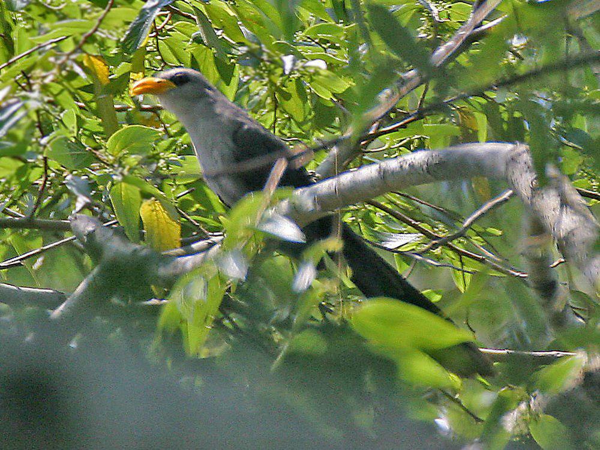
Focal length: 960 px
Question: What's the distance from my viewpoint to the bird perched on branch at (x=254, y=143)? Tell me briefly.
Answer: It's about 643mm away.

